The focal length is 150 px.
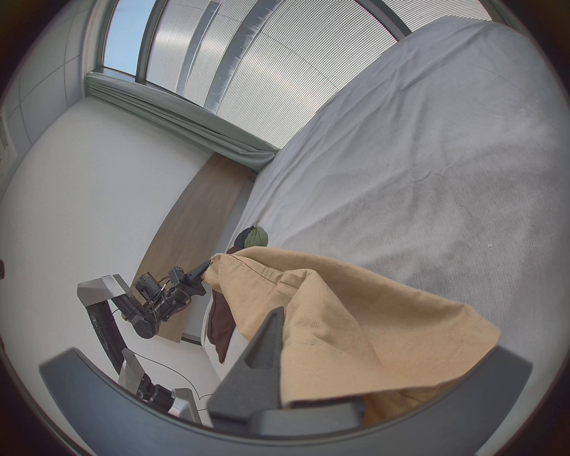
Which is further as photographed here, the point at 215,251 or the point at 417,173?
the point at 215,251

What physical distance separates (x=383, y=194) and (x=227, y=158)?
1454 mm

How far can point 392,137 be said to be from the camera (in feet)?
0.778

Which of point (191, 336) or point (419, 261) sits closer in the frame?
point (419, 261)

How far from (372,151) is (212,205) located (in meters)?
1.108

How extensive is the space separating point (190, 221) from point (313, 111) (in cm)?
120.6

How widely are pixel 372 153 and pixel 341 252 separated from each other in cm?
21.5

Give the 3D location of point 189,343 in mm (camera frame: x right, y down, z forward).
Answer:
(-559, 680, 683)

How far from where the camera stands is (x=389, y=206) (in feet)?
0.648

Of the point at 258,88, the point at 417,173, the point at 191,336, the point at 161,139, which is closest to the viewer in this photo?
the point at 417,173

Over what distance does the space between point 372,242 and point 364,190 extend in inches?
4.08

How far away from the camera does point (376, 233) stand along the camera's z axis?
0.657 feet

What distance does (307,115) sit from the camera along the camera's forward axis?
100.2 cm

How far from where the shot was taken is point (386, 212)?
0.198 meters

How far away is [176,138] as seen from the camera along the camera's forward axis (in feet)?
3.802

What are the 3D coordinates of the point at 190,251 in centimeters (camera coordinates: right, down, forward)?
(-61.6, 15.6, 90.6)

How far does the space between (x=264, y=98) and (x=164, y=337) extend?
1.714 meters

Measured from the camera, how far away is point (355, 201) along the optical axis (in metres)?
0.261

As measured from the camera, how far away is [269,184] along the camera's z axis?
84.2 centimetres

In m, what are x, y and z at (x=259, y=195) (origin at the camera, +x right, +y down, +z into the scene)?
(-0.150, -0.194, 0.911)

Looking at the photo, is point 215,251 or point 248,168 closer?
point 215,251

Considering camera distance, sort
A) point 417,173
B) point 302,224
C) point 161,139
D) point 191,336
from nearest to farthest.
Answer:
point 417,173 < point 302,224 < point 191,336 < point 161,139

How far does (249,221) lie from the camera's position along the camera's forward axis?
0.822 meters
